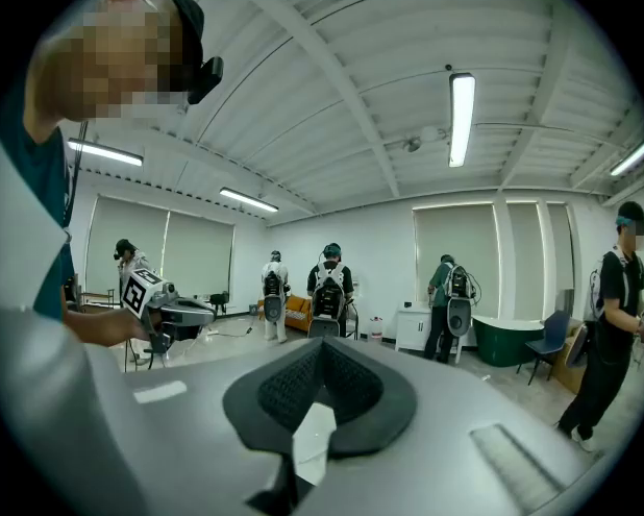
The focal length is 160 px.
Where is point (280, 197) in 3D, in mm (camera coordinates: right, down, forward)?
(-826, -1215, 3008)

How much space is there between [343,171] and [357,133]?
820mm

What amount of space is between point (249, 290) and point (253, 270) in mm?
617

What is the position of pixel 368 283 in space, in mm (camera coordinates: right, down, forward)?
(956, 517, 3159)

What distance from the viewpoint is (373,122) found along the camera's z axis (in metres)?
1.34

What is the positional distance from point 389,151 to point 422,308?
239.9cm

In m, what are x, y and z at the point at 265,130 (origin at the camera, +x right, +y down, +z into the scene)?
(-0.683, -1.530, 1.542)

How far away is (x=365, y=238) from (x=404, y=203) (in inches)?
42.92

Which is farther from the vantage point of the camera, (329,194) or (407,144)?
(329,194)

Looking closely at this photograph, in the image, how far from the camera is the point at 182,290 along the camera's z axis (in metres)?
3.18

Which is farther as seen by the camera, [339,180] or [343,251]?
[343,251]

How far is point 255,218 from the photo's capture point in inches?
185.90

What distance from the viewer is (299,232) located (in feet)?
14.03

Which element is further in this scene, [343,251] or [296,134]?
[343,251]

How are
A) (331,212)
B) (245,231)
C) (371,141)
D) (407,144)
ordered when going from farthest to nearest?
(245,231)
(331,212)
(371,141)
(407,144)

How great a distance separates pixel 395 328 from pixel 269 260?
13.293 ft

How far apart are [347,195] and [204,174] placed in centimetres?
283.4

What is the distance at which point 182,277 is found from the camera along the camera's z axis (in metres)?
3.21

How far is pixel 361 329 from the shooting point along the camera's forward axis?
3102 millimetres

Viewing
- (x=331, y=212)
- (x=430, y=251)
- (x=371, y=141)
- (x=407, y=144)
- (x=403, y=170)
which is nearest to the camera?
(x=407, y=144)

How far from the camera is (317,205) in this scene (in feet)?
12.41

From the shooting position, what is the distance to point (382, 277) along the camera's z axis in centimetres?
302.6

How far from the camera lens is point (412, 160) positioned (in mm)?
1951
